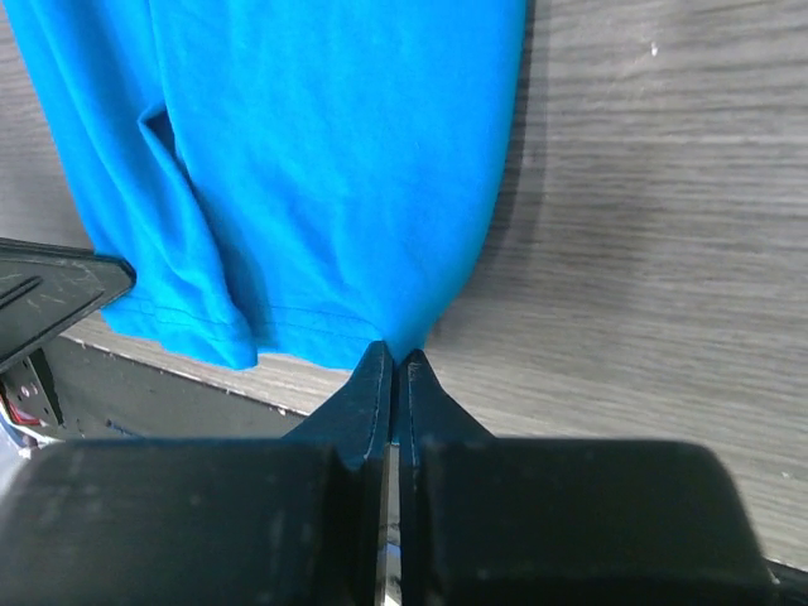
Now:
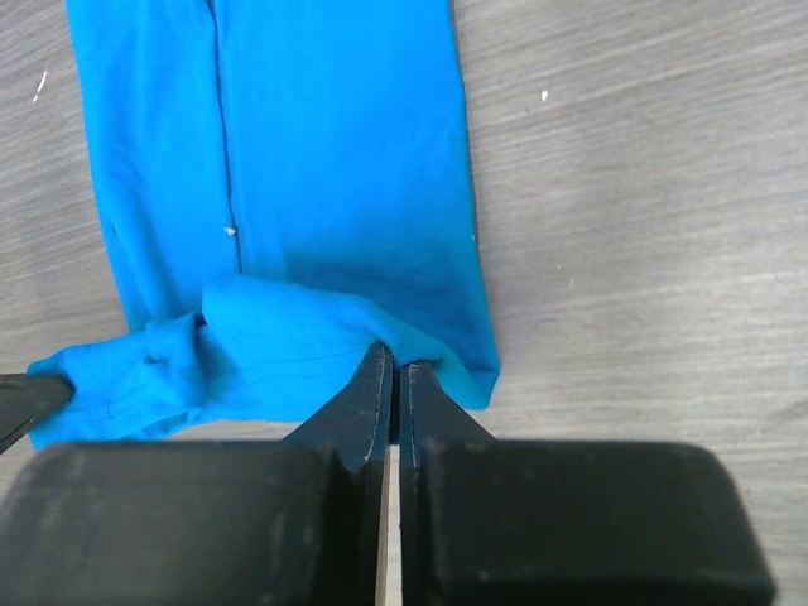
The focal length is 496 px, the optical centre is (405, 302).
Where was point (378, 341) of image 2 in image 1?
moved
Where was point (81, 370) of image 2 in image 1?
moved
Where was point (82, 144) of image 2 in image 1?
out of view
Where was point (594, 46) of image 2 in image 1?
out of view
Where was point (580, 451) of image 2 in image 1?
on the gripper
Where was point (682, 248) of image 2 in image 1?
out of view
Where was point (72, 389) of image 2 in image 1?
moved
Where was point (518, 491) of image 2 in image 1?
on the gripper
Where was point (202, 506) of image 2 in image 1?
on the gripper
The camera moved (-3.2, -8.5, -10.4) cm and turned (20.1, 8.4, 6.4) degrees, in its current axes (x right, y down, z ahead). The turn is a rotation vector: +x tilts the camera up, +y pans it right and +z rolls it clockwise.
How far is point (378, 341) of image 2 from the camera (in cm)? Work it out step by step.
Match in image 1: it moved, so can't triangulate
Depth by eye ≈ 15.0 cm
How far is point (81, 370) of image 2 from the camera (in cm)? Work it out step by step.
Match in image 1: it moved, so can't triangulate
Depth by eye ≈ 23.3 cm
